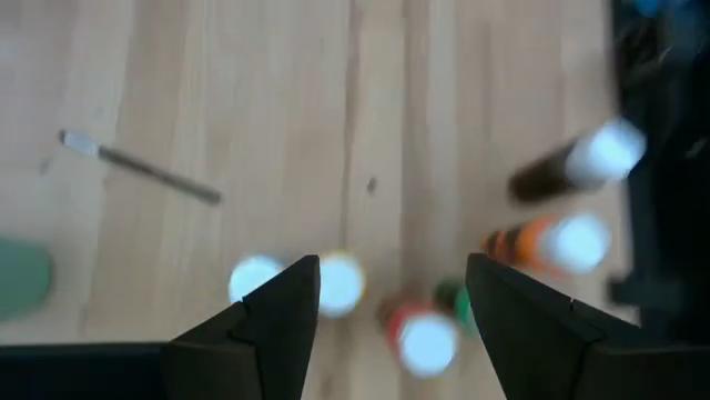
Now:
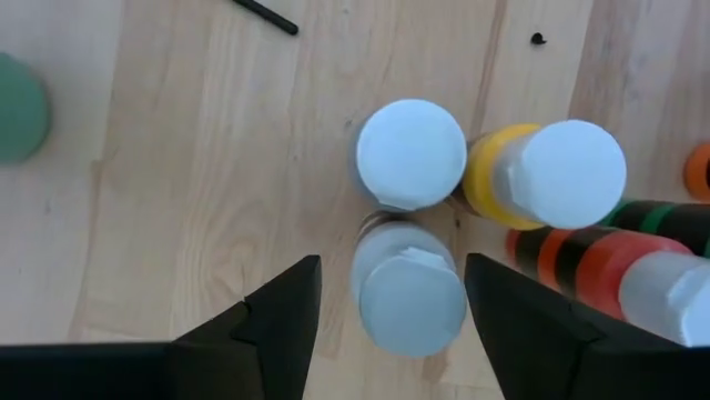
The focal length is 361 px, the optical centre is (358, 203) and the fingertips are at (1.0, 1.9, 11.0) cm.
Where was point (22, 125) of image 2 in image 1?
[34, 286]
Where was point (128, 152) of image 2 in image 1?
[107, 294]
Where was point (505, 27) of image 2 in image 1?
[351, 176]
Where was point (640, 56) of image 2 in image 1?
[436, 187]
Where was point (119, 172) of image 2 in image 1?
[100, 310]
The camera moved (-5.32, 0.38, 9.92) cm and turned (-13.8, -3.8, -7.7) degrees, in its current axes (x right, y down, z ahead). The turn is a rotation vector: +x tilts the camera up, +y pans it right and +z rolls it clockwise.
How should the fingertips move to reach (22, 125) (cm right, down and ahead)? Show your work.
Same point in image 1: (34, 286)
Lens distortion: small
Without the rotation = (34, 286) rotated by (13.8, 3.8, 7.7) degrees = (76, 156)
Shift in x = 76 − 22 = 54 px
Pixels from centre = 76 − 358 = -282 px
Depth = (focal length × move right − pixels from centre × move ahead) / shift = (361 × (-5.32) − (-282) × 9.92) / 54 = (-1920.52 − (-2797.44)) / 54 = 876.92 / 54 = 16.2 cm
Right of the camera ≈ -15.3 cm
Down from the camera ≈ -3.6 cm
From the fingertips = (right, down, depth) − fingertips = (-15.3, -3.6, 16.2) − (1.0, 1.9, 11.0) = (-16.3, -5.5, 5.2) cm
Would the fingertips close on that exact spot? no
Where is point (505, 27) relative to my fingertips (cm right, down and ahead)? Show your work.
Same point in image 1: (351, 176)
Lens distortion: small
Without the rotation = (351, 176) rotated by (13.8, 3.8, 7.7) degrees = (385, 86)
Shift in x = 385 − 505 = -120 px
Pixels from centre = 385 − 358 = 27 px
Depth = (focal length × move right − pixels from centre × move ahead) / shift = (361 × (-5.32) − 27 × 9.92) / (-120) = (-1920.52 − 267.84) / (-120) = -2188.36 / (-120) = 18.2 cm
Right of the camera ≈ 7.5 cm
Down from the camera ≈ -9.0 cm
From the fingertips = (right, down, depth) − fingertips = (7.5, -9.0, 18.2) − (1.0, 1.9, 11.0) = (6.5, -10.9, 7.2) cm
Would the fingertips close on that exact spot? no
